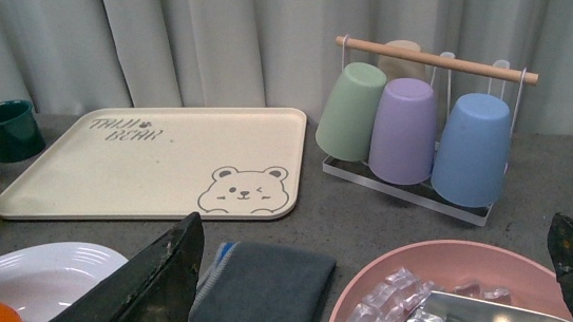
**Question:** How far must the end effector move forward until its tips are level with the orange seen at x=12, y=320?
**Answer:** 14.6 cm along the approach axis.

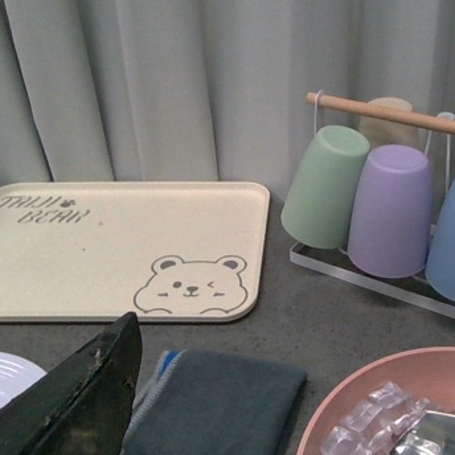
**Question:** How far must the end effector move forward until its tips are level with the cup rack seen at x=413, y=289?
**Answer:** 34.1 cm along the approach axis.

